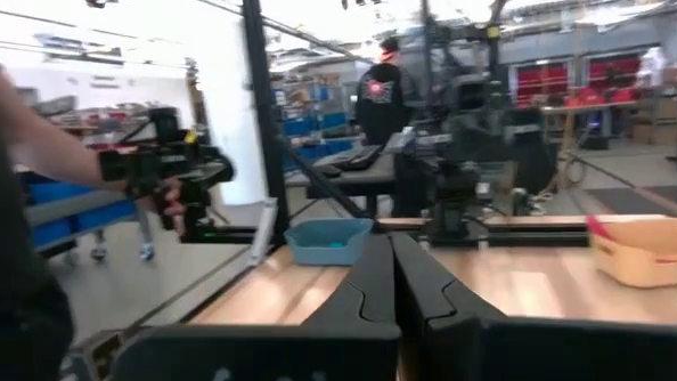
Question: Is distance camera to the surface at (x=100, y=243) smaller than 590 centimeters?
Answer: yes

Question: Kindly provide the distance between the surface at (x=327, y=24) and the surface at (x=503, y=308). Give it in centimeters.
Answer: about 470 centimeters

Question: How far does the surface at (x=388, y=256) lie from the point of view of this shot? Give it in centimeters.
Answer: about 9 centimeters

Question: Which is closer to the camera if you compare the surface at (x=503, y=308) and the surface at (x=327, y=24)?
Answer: the surface at (x=503, y=308)

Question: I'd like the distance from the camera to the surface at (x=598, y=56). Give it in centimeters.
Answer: about 432 centimeters

